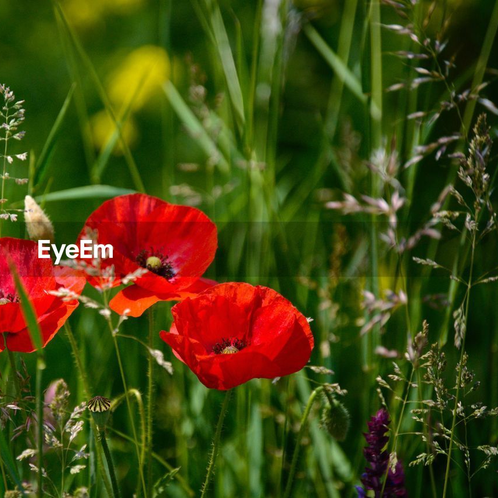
Prompt: Before I do anything, I need to know how wide the poppy stem at (150, 401) is. (in inches)
Response: ~0.1 inches

Prompt: depth of the poppy stem at (150, 401)
(in inches)
Response: ~16.6 inches

Prompt: Distance of the green leaf at (29, 316) from the lens (inches)?
Response: ~14.5 inches

